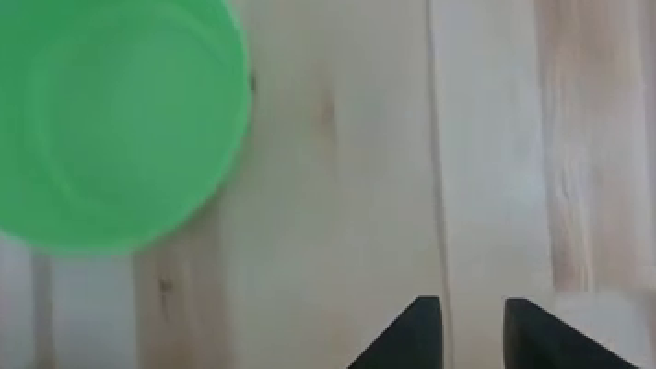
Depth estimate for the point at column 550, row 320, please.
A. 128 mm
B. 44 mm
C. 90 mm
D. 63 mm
C
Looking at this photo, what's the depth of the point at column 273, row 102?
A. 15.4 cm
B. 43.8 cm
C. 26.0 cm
C
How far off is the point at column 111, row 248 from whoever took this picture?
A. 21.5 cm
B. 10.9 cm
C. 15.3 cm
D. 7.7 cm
A
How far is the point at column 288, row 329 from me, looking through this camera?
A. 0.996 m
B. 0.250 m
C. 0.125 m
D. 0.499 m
B
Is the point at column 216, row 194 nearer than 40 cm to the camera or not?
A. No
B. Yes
B
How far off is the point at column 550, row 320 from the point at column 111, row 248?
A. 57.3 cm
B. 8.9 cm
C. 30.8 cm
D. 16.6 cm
D
